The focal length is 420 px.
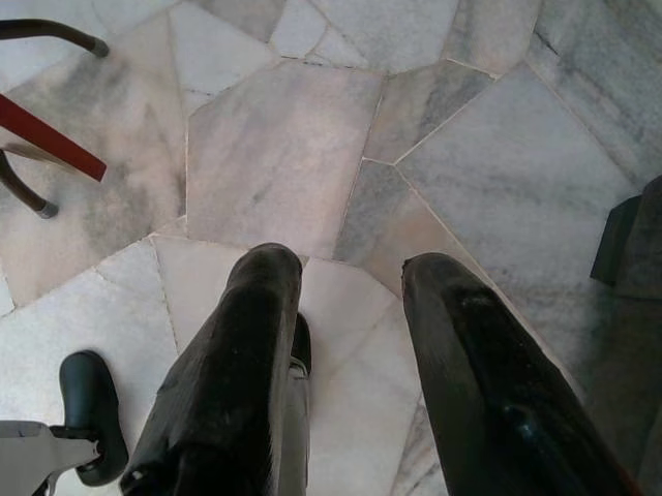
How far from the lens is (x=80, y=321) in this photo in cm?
63.7

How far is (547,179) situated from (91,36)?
76.1cm

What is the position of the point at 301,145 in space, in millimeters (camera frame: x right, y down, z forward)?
(-43, -156, 669)

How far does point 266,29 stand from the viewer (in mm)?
684

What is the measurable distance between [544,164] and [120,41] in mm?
720

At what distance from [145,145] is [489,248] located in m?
0.573

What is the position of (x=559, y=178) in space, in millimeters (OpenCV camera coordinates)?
(375, -104, 674)

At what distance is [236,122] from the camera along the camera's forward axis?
26.40 inches

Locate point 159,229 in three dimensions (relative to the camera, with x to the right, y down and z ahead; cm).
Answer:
(-26.4, -1.9, 65.2)

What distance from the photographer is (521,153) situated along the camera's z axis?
675 millimetres

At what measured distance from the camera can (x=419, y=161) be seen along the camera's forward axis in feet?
2.194

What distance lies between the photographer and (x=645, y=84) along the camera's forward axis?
2.277 feet

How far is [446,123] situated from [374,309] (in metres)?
0.322

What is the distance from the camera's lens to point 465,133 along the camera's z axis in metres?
0.675

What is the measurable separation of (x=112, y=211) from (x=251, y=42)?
0.352 metres

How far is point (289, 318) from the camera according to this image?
0.076 m

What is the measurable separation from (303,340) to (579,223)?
0.480m

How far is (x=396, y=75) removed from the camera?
0.681 meters
